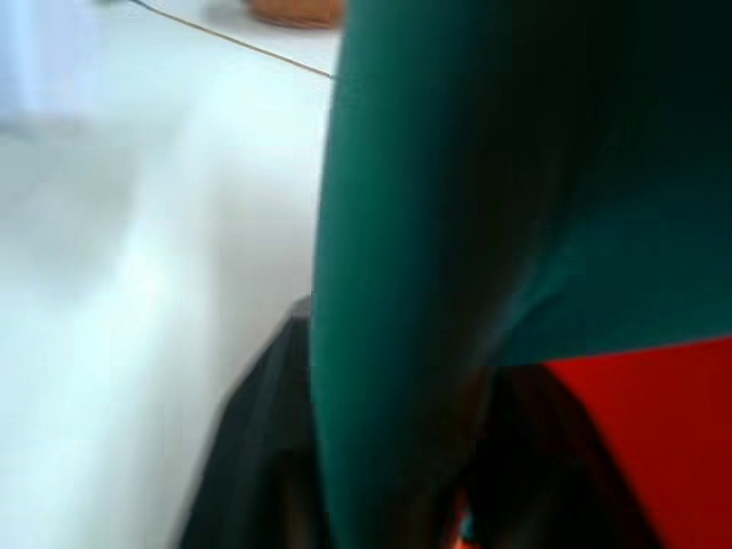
How far does the camera sit from the point at 583,422? Tell me briefly.
The point at 583,422 sits about 2.5 inches away.

Camera-to-point at 583,427 range? Tell me briefly.
I'd say 2.5 inches.

What's the 3D distance the point at 311,371 to the point at 572,422? Tell me briefly.
Around 1.5 inches.

Is the point at 311,371 less than 2 inches from the camera? Yes or no?
No.

From where this photo was taken, how far away is the point at 572,422? Tell me briefly.
Around 2.5 inches.

